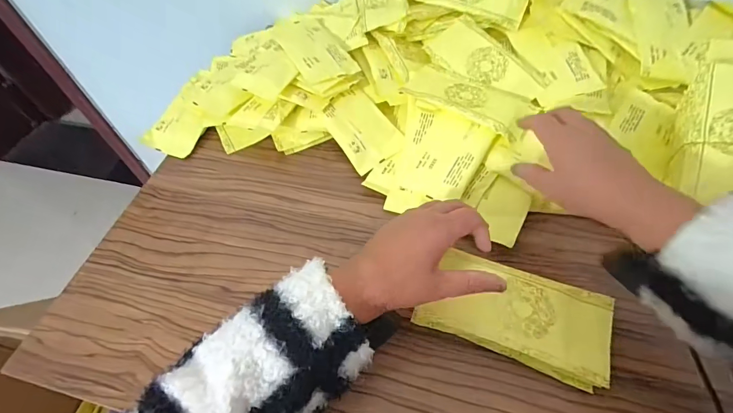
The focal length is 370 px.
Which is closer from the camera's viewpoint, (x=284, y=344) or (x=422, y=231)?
(x=284, y=344)

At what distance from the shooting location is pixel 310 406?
0.279 m

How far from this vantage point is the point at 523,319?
347 millimetres

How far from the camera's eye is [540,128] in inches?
14.88

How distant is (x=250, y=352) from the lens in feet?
0.899

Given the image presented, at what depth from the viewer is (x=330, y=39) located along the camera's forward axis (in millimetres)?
599

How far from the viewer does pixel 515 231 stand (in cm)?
41.4

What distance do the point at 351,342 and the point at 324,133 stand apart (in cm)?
33.4

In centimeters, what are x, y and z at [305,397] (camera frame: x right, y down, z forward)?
(-4.5, 14.2, 27.2)

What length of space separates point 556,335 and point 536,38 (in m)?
0.431

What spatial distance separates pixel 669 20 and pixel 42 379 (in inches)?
34.63

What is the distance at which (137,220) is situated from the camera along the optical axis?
0.491 meters

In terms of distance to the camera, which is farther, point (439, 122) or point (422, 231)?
point (439, 122)

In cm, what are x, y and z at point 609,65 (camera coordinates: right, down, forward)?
(34.8, -20.2, 52.4)

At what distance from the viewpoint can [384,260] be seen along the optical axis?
0.301 metres

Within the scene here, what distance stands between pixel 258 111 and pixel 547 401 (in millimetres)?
504

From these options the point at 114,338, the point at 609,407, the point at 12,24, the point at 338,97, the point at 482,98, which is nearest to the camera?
the point at 609,407

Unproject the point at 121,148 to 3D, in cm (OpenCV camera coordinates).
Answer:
(-92.9, -22.2, 139.2)

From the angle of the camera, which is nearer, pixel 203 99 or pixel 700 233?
pixel 700 233

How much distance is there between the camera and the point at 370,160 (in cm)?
50.6

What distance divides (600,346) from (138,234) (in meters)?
0.539

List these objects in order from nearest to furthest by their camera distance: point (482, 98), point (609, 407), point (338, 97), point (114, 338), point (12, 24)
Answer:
point (609, 407), point (114, 338), point (482, 98), point (338, 97), point (12, 24)

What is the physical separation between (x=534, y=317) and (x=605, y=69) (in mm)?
380
